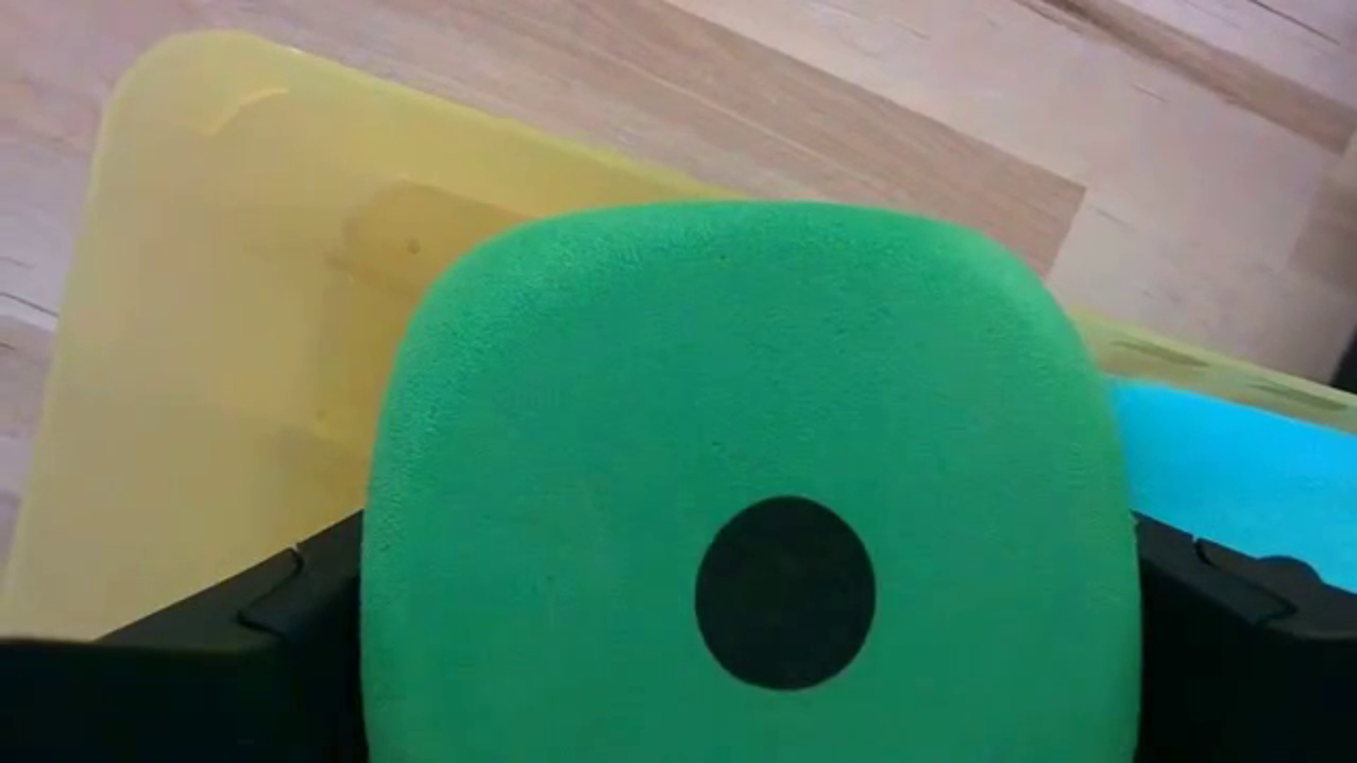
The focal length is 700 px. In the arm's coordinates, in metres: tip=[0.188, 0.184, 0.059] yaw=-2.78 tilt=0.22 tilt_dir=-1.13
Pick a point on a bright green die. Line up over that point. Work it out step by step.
Bright green die: at (741, 488)
Going straight down, the gripper lands at: (742, 494)
Error right in the image ~ -0.004 m
Error up in the image ~ 0.014 m
Image right, in the arm's axes = (cos(yaw), sin(yaw)) = (cos(-2.78), sin(-2.78)) = (-0.935, -0.354)
Image up, in the arm's axes = (-sin(yaw), cos(yaw)) = (0.354, -0.935)
Move = error right * image right + error up * image up = -0.004 * (-0.935, -0.354) + 0.014 * (0.354, -0.935) = (0.009, -0.012) m
Target = tip + move = (0.188, 0.184) + (0.009, -0.012) = (0.197, 0.172) m
Length of the move = sqrt(0.009**2 + (-0.012)**2) = 0.015 m
Lined up before moving (within 0.02 m)? 0.015 < 0.02, so yes
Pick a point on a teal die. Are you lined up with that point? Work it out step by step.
Teal die: at (1252, 477)
Going straight down, the gripper lands at: (742, 494)
Error right in the image ~ 0.078 m
Error up in the image ~ 0.004 m
Image right, in the arm's axes = (cos(yaw), sin(yaw)) = (cos(-2.78), sin(-2.78)) = (-0.935, -0.354)
Image up, in the arm's axes = (-sin(yaw), cos(yaw)) = (0.354, -0.935)
Move = error right * image right + error up * image up = 0.078 * (-0.935, -0.354) + 0.004 * (0.354, -0.935) = (-0.072, -0.031) m
Target = tip + move = (0.188, 0.184) + (-0.072, -0.031) = (0.116, 0.153) m
Length of the move = sqrt((-0.072)**2 + (-0.031)**2) = 0.078 m
Lined up (within 0.02 m)? 0.078 >= 0.02, so no
